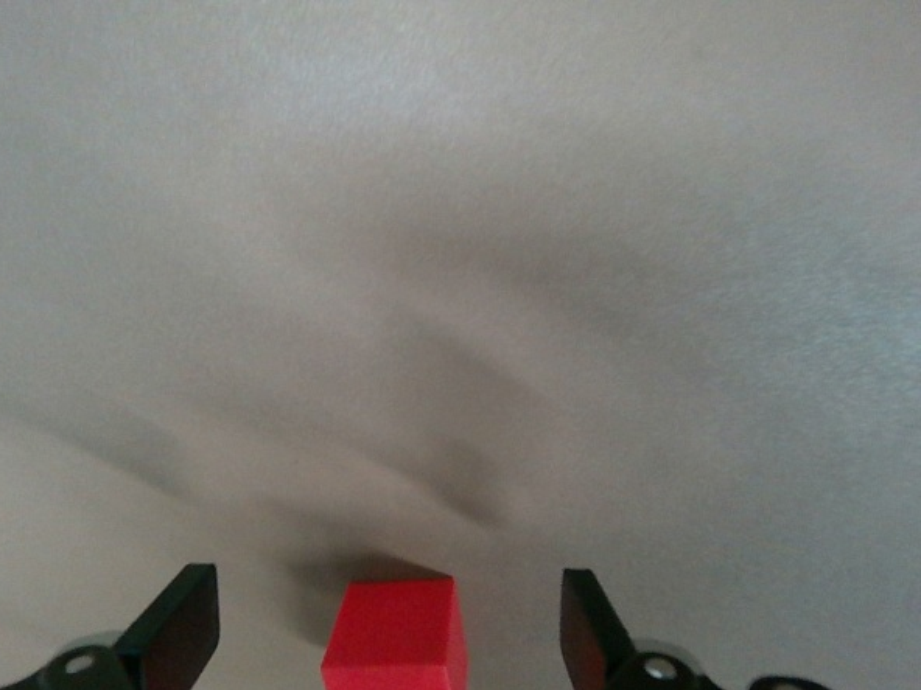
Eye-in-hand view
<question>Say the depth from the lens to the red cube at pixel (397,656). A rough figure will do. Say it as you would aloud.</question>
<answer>One hundred forty-nine millimetres.</answer>
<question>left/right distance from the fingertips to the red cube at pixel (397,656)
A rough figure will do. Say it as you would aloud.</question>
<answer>Three millimetres right.</answer>
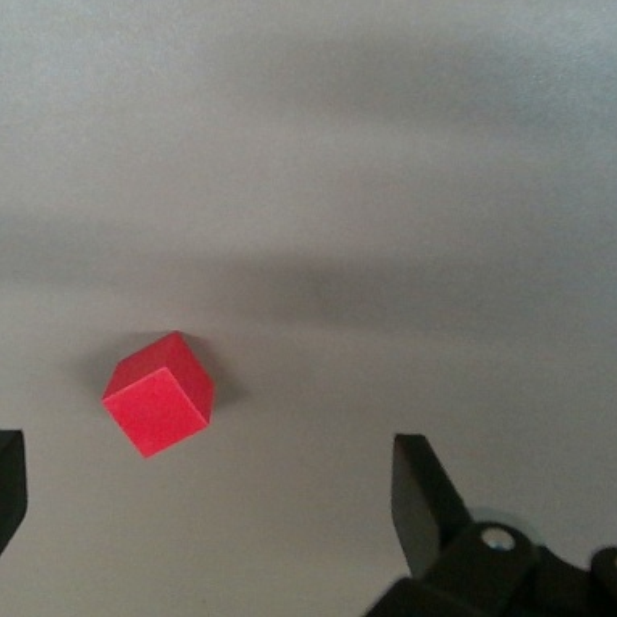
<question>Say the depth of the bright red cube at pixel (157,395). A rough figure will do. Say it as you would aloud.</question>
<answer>Two hundred sixty-one millimetres.</answer>
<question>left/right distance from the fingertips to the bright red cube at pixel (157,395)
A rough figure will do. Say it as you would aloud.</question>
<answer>Twenty-nine millimetres left.</answer>
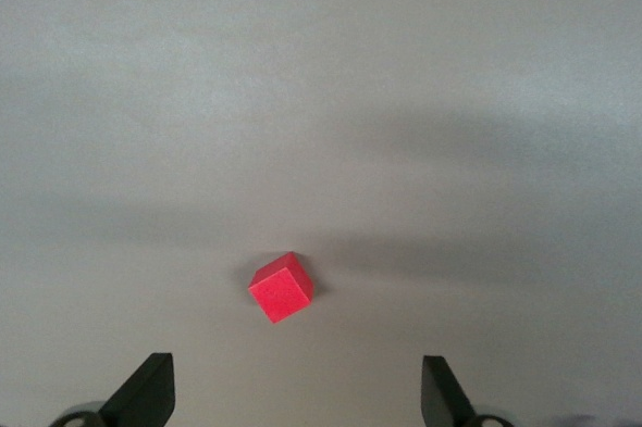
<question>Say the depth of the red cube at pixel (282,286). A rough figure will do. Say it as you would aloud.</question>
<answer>Three hundred four millimetres.</answer>
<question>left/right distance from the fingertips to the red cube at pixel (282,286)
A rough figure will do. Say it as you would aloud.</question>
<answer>Twenty-one millimetres left.</answer>
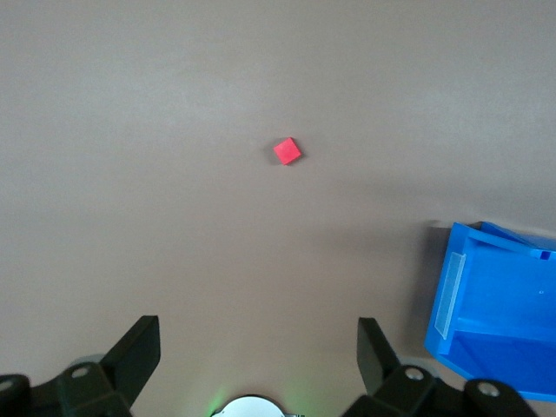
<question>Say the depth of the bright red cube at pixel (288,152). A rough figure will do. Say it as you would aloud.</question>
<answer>Five hundred fifty-nine millimetres.</answer>
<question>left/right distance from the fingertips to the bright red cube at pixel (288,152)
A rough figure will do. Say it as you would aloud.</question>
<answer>Twenty-three millimetres right.</answer>
